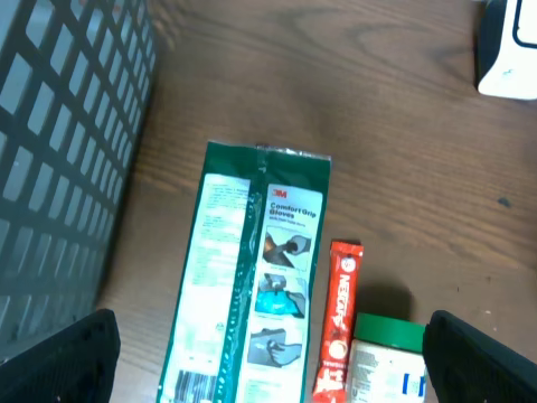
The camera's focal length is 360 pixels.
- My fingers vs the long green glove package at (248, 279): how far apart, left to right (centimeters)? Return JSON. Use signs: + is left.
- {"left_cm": 1.9}
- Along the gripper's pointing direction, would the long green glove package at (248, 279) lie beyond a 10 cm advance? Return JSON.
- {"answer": true}
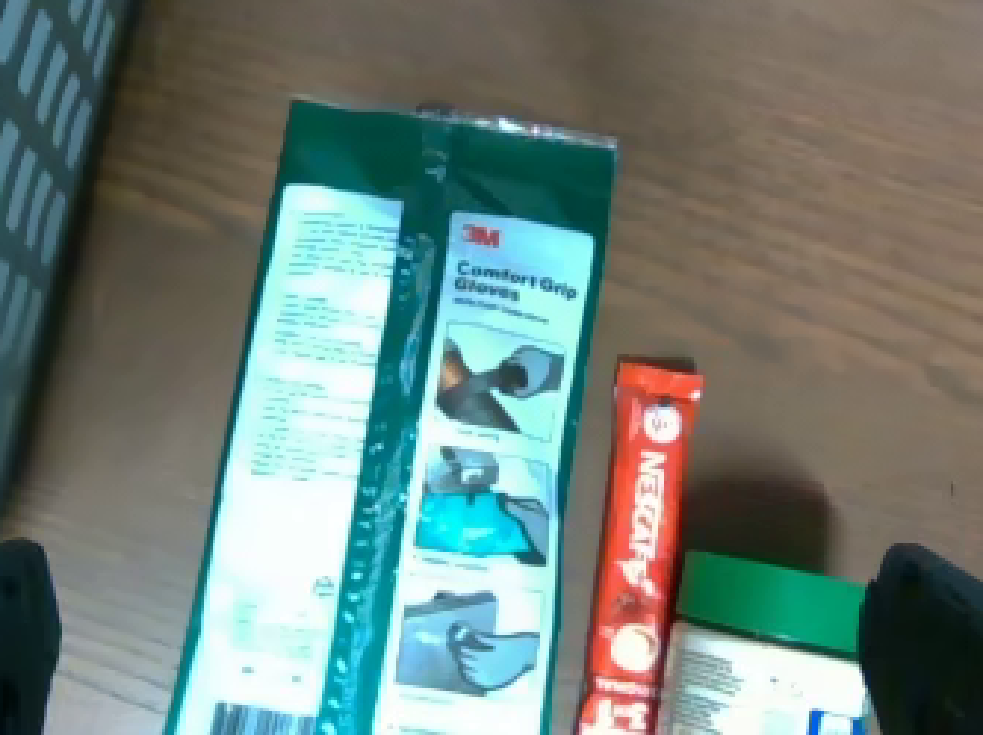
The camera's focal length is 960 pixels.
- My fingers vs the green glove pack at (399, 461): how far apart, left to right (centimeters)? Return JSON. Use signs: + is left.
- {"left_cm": 1.9}
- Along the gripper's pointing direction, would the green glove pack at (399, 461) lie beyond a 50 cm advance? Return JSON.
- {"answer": false}
